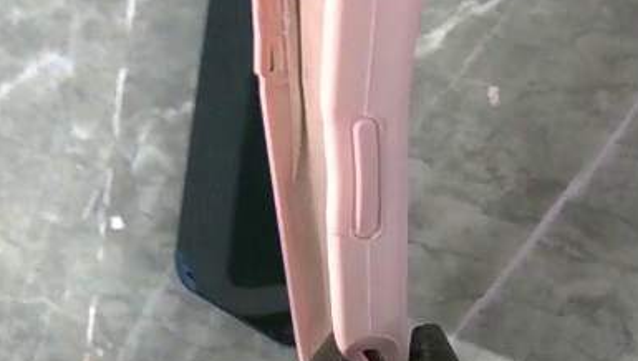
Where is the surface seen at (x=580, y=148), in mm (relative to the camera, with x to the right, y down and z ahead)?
(67, -8, 177)

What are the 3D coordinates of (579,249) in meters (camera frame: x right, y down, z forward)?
(0.067, 0.018, 0.178)

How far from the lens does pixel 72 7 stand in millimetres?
321

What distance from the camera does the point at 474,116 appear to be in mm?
198

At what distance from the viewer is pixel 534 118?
18.6 centimetres

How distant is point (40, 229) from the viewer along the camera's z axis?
348 mm

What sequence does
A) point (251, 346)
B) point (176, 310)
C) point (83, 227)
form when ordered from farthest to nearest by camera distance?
point (83, 227) → point (176, 310) → point (251, 346)

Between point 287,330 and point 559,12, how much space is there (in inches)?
5.10

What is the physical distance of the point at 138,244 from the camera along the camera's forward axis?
0.301 m

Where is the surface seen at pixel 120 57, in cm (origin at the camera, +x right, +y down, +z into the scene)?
(-7.7, -4.8, 30.1)

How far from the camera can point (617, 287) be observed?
0.172 meters

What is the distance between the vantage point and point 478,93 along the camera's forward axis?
197 millimetres

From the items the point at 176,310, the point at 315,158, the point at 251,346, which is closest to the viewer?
the point at 315,158

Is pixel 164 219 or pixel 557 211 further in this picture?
pixel 164 219

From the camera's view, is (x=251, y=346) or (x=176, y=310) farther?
(x=176, y=310)

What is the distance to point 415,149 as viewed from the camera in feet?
0.695

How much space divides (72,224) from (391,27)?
26.8 cm

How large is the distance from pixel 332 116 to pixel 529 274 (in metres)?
0.110

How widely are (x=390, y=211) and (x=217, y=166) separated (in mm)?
160

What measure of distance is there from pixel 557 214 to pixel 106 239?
0.201 metres

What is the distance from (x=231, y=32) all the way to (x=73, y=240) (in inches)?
5.40

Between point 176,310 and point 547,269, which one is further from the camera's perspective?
point 176,310

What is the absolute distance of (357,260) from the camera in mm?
106
